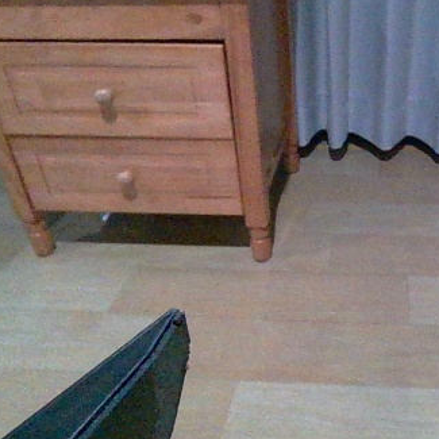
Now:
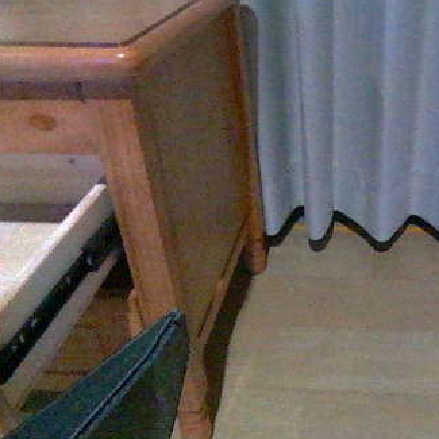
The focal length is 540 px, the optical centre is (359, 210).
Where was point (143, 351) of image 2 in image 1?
on the gripper
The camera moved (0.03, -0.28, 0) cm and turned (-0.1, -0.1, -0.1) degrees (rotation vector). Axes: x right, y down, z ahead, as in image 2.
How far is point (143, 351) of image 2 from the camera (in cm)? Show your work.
Match in image 1: it moves with the camera, so can't triangulate
Depth by eye ≈ 8.5 cm
